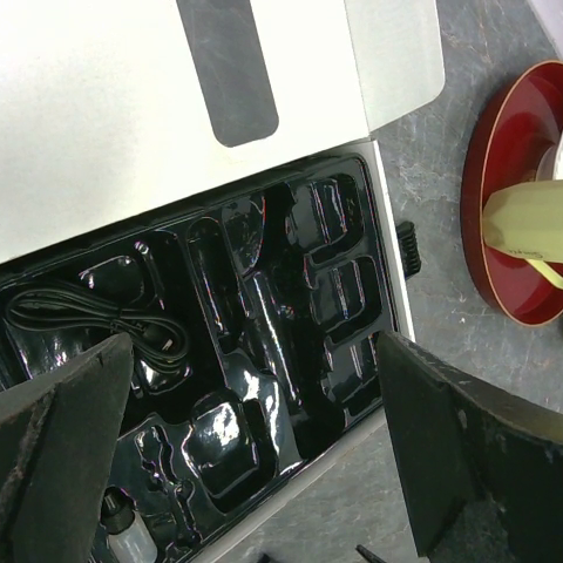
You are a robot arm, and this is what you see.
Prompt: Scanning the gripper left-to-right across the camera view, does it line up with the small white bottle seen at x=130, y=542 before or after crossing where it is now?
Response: before

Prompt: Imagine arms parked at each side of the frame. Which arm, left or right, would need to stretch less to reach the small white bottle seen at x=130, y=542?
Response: left

